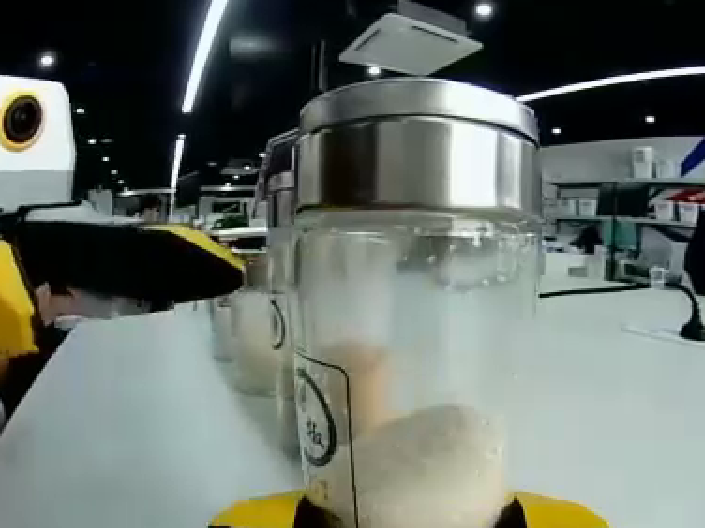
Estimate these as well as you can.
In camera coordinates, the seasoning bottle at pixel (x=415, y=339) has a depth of 6.8 centimetres.
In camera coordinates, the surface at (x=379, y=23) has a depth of 263.6 centimetres.
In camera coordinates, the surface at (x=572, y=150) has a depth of 498.4 centimetres.
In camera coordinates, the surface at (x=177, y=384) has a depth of 25.5 centimetres.
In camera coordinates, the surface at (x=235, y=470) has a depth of 15.0 centimetres.
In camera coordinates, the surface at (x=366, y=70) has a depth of 377.8 centimetres.
